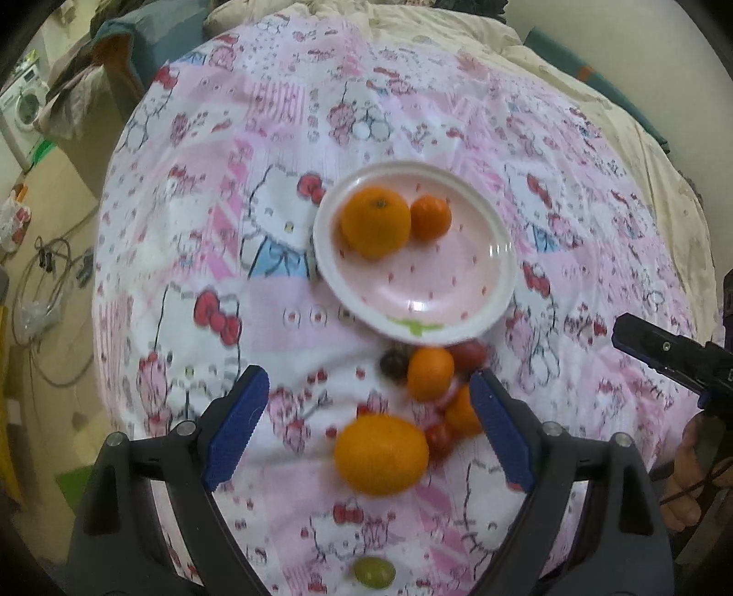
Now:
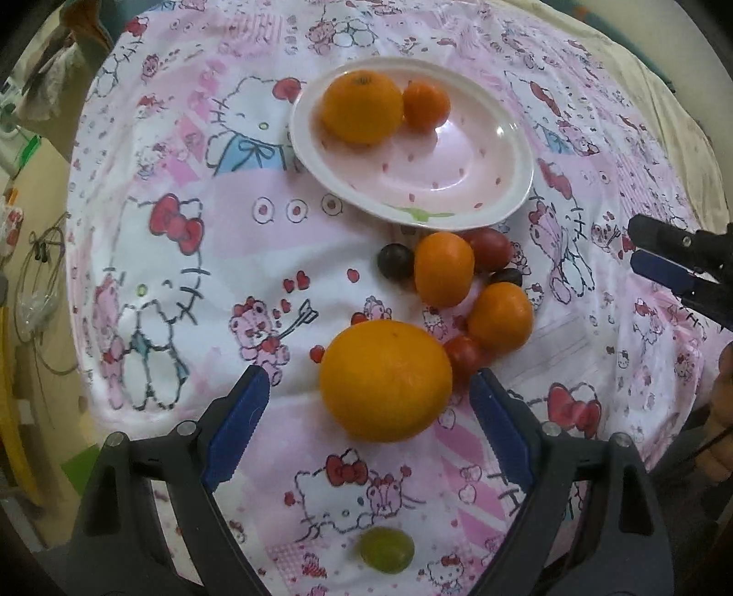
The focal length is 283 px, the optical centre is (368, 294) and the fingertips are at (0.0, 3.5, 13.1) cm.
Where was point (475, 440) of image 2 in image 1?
[445, 497]
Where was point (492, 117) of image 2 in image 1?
[488, 229]
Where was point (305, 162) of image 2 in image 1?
[326, 276]
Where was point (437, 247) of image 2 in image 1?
[426, 361]
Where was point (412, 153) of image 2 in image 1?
[414, 264]
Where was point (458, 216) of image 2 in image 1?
[447, 328]
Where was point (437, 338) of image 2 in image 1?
[420, 423]
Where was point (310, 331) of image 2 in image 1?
[326, 415]
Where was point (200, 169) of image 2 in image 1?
[236, 268]
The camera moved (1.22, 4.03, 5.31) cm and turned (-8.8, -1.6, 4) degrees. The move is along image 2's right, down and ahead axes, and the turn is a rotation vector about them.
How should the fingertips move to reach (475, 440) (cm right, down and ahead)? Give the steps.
Match in image 1: (445, 497)
Lens distortion: too large to triangulate
Depth by eye ≈ 14.9 cm
Right of the camera ≈ 6.6 cm
Down from the camera ≈ 9.0 cm
Offset = (right, down, depth) - fingertips = (6.6, 9.0, 14.9) - (0.0, 3.5, 13.1) = (6.6, 5.5, 1.8) cm
Between the fingers? no
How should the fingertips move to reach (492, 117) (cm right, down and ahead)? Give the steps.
Match in image 1: (488, 229)
Lens distortion: too large to triangulate
Depth by eye ≈ 20.9 cm
Right of the camera ≈ 11.7 cm
Down from the camera ≈ -16.6 cm
Offset = (right, down, depth) - fingertips = (11.7, -16.6, 20.9) - (0.0, 3.5, 13.1) = (11.7, -20.1, 7.8) cm
Between the fingers? no
